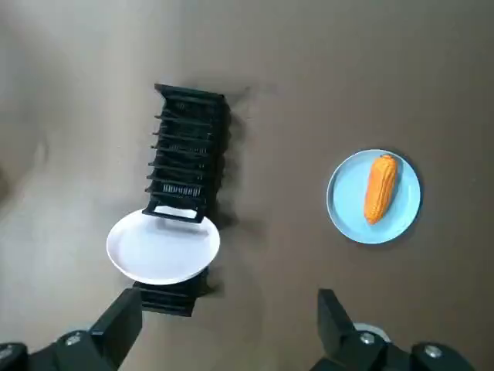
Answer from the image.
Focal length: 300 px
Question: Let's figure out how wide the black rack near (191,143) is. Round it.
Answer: Approximately 12cm.

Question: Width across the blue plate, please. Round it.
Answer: Maybe 18cm.

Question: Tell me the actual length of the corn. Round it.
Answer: 13cm.

